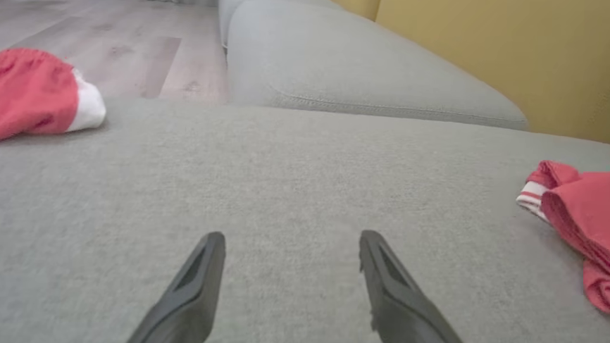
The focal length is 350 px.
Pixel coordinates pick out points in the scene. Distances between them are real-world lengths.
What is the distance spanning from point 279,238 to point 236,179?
2.52 inches

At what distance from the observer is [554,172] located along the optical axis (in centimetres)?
25.1

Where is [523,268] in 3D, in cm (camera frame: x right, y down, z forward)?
(13.3, 5.9, 20.6)

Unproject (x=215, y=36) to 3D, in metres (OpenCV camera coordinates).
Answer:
(-0.587, -0.878, 2.332)

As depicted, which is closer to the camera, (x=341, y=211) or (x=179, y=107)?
(x=341, y=211)

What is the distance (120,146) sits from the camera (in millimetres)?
253

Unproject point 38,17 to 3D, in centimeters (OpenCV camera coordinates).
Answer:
(-162.0, -94.3, 208.8)

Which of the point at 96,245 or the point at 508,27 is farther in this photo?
the point at 508,27

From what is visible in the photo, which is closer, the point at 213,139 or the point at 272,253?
the point at 272,253

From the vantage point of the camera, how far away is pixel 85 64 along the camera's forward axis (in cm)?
151.2

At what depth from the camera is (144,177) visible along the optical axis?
0.728 ft

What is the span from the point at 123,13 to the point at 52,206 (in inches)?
113.19

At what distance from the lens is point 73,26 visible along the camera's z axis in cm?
203.9

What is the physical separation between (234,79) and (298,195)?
714 mm

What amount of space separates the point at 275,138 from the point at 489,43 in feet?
2.698

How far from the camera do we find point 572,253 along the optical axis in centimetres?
22.8

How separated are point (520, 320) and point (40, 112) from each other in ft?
1.085

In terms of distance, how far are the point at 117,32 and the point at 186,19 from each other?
2.438 ft

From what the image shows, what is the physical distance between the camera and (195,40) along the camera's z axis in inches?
85.71

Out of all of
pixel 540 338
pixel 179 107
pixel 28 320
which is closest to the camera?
pixel 28 320

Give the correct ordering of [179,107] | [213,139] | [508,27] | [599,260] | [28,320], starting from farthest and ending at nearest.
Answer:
[508,27]
[179,107]
[213,139]
[599,260]
[28,320]

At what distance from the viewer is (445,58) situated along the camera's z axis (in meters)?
1.073

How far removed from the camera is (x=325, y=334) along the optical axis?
0.482ft
